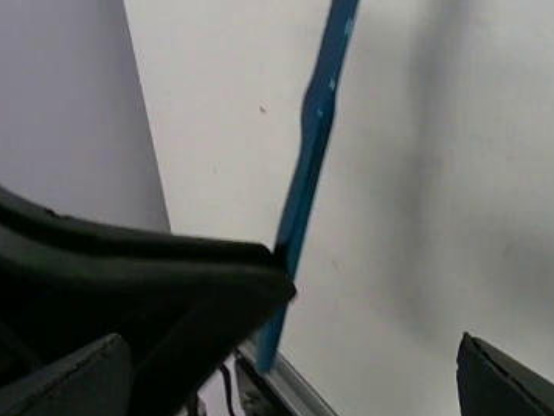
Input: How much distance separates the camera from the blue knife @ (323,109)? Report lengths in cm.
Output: 21.0 centimeters
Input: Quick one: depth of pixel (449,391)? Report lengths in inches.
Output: 11.5 inches
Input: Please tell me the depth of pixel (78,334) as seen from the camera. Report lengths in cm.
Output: 17.9 centimeters
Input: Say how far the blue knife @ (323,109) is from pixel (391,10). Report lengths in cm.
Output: 7.2 centimeters
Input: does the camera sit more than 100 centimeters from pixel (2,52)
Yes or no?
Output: no
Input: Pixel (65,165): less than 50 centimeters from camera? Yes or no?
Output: no
